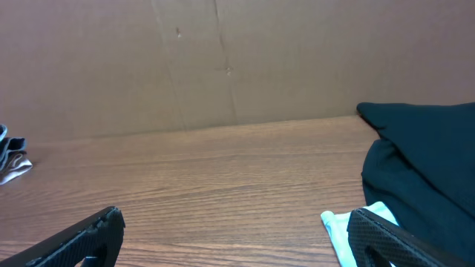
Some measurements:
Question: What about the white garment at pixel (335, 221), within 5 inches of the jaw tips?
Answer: Nope

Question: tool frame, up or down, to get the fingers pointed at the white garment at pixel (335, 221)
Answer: Down

